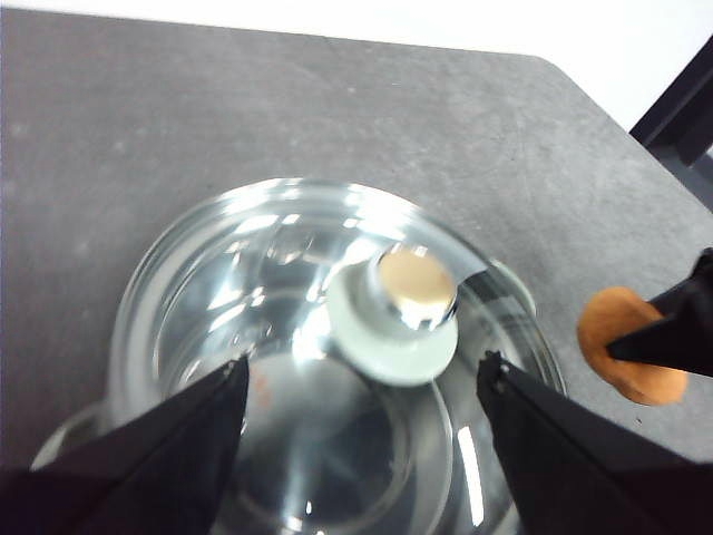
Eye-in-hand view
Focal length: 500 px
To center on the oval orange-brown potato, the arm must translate right.
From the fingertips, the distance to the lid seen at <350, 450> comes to 24.2 centimeters.
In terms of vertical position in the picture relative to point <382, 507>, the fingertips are further up.
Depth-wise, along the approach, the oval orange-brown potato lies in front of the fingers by 16.8 centimeters.
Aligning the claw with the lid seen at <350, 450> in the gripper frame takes 1.0 centimeters to the left and 17.1 centimeters down.
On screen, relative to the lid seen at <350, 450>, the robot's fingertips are higher.
